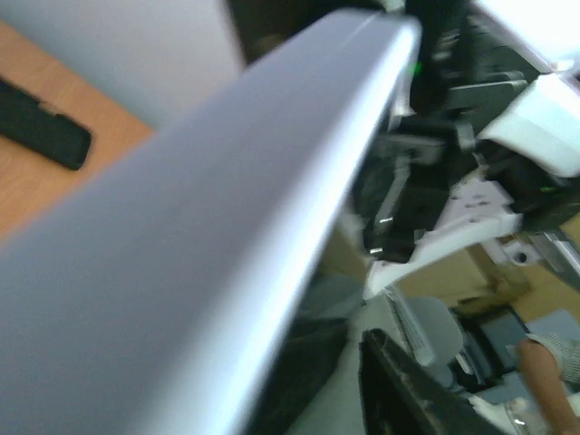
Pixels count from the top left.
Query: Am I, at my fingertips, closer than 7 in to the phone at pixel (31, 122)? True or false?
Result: False
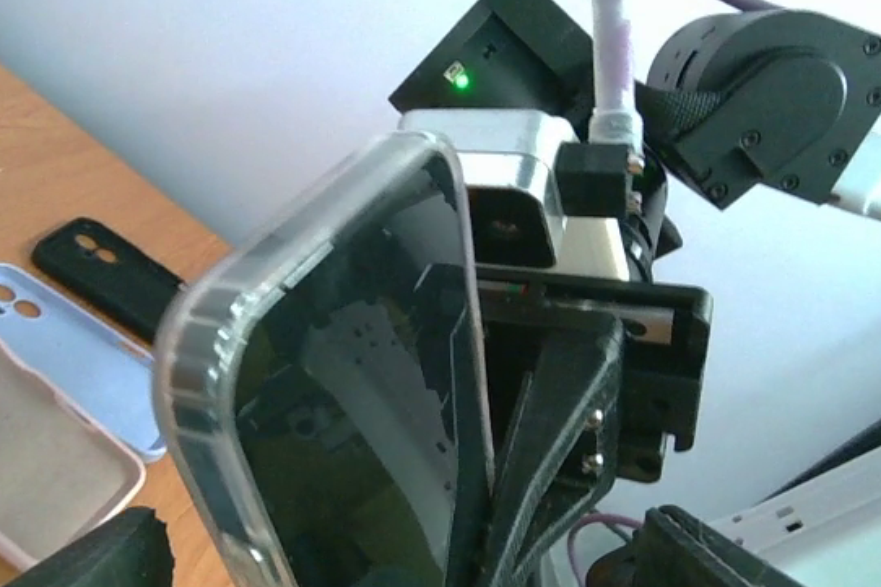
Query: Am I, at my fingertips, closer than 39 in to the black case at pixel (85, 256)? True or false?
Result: True
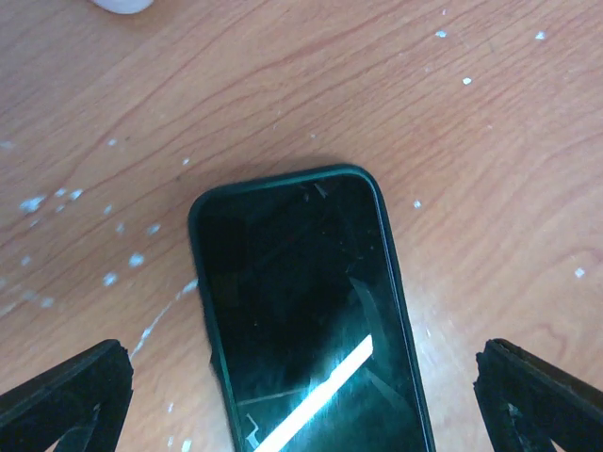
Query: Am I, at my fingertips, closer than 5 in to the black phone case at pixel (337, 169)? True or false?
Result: True
